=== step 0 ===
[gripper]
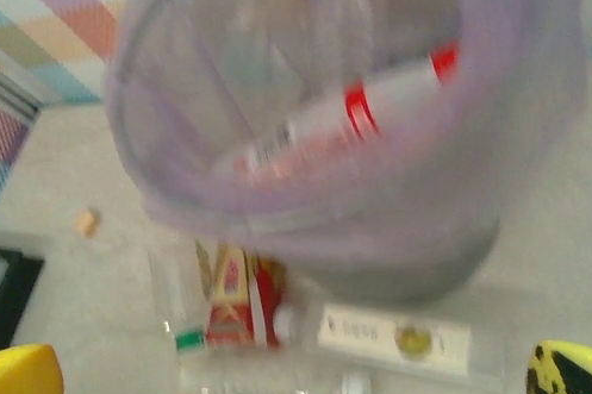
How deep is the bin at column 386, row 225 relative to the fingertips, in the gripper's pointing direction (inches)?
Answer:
4.8
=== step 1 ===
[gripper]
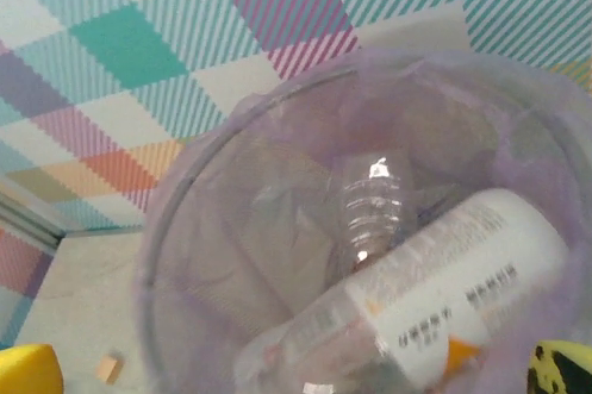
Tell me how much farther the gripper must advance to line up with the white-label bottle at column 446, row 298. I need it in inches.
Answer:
4.3
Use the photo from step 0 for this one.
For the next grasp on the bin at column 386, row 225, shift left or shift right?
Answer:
right
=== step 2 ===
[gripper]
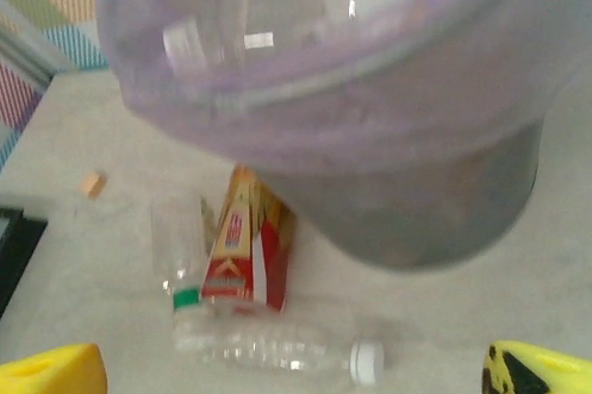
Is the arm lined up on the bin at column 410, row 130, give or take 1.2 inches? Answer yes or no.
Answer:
No.
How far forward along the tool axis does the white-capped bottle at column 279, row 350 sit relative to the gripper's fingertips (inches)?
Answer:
9.3
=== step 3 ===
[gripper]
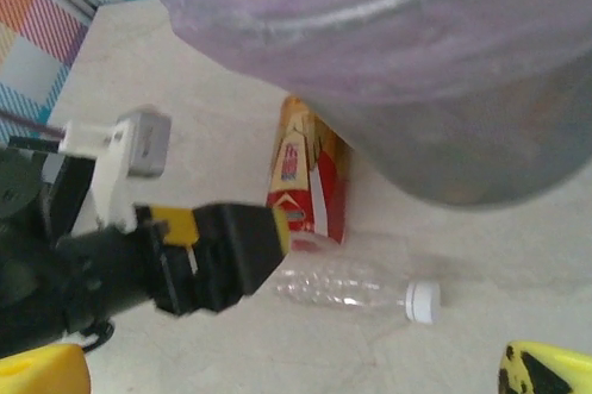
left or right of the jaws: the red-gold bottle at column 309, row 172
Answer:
right
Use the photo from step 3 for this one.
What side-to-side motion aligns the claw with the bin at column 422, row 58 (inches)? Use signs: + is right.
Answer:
1.9
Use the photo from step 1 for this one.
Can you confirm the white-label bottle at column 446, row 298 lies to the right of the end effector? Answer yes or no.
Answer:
Yes.
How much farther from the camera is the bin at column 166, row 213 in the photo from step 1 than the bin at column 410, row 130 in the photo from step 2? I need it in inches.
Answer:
5.5
